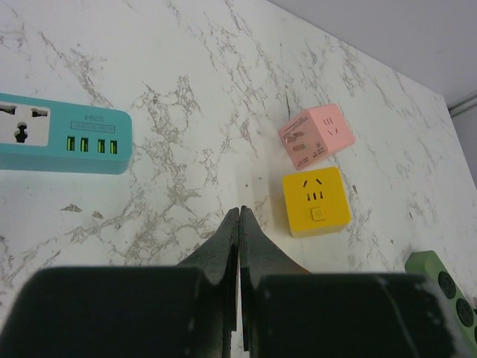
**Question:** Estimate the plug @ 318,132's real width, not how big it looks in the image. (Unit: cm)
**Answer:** 8.0 cm.

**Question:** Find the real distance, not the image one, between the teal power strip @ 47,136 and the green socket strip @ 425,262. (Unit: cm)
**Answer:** 46.5 cm.

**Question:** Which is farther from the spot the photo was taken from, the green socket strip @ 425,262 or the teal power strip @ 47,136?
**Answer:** The green socket strip.

